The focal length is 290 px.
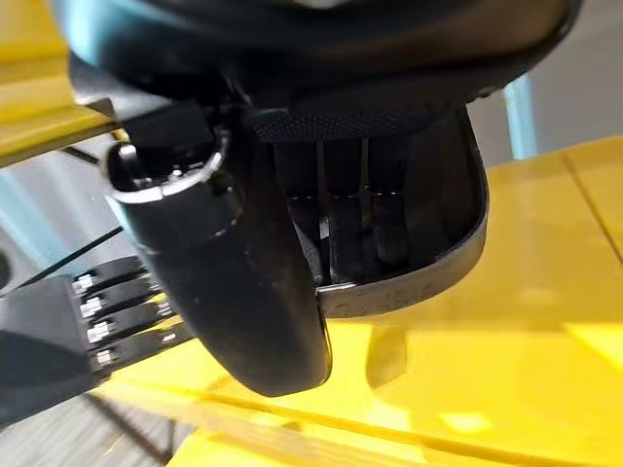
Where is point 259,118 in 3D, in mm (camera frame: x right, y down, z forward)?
(-11, -26, 60)

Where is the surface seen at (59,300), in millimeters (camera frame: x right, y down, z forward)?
(-181, 41, 212)

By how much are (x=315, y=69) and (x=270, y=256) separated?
0.037 m

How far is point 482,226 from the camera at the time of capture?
0.103 m

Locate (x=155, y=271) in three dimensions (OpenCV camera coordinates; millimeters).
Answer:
(-32, 6, 61)

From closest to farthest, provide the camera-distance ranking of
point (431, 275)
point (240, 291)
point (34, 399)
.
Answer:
point (240, 291) < point (431, 275) < point (34, 399)

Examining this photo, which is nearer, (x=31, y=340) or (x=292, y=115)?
(x=292, y=115)

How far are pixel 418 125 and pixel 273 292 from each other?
5.0 cm

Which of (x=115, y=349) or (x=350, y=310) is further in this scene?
(x=115, y=349)

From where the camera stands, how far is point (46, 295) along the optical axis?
0.209m

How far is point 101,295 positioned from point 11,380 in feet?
0.240

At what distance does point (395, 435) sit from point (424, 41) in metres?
0.247

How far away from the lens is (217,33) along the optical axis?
0.043m

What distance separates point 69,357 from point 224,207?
0.232m

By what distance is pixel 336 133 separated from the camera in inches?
2.60

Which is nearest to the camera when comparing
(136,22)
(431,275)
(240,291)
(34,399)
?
(136,22)

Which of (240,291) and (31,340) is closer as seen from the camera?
(240,291)

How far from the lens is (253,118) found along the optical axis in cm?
6.0

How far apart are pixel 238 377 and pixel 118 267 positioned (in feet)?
0.637

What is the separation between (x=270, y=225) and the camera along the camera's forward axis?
0.064 m

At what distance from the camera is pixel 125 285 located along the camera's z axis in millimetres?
225

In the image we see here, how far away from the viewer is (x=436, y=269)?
0.318 feet

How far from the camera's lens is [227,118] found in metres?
0.058
